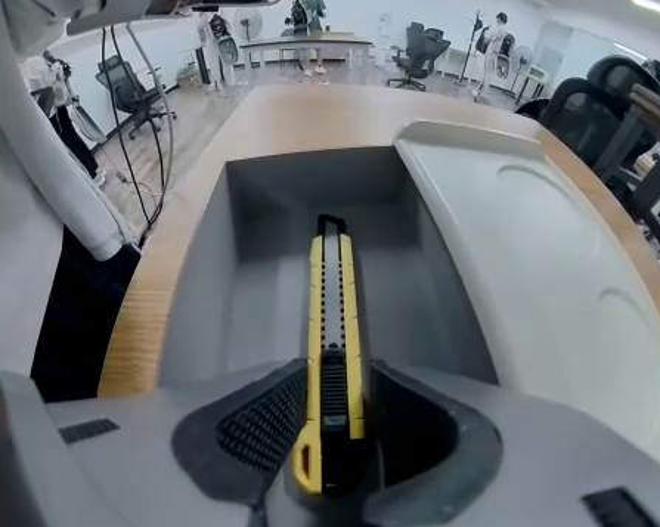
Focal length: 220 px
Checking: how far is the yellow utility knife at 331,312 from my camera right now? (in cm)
It's about 11.8 centimetres away.
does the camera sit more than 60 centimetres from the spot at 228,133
nope
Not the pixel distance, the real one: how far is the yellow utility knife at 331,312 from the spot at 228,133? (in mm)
roughly 323 millimetres
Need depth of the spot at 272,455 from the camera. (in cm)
Roughly 7.6 centimetres from the viewpoint.
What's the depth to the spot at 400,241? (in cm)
16.0 centimetres.
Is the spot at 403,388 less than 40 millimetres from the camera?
nope
